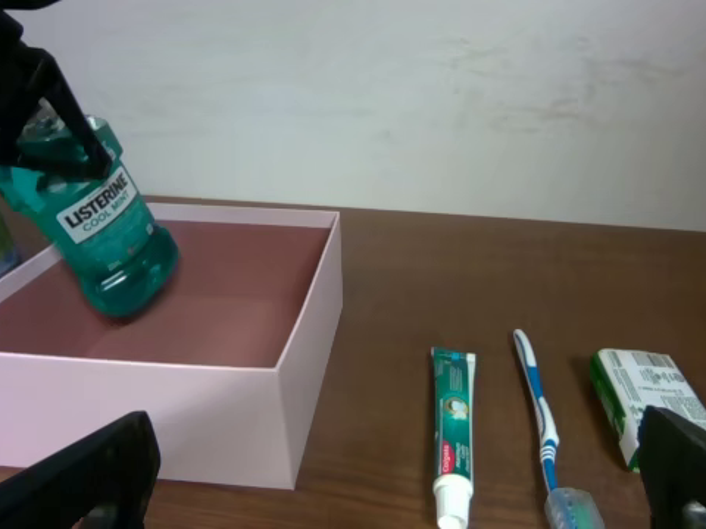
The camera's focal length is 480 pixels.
Q: gripper goes 420 millimeters forward, fingertips past the toothpaste tube at pixel (x=453, y=365)? True or false?
A: True.
Q: Going by the image alone, is the teal Listerine mouthwash bottle at pixel (x=90, y=213) on the right or the left of the toothbrush at pixel (x=525, y=351)?
A: Left.
Q: gripper needs to avoid the toothpaste tube at pixel (x=453, y=365) — move left or right?
A: Left.
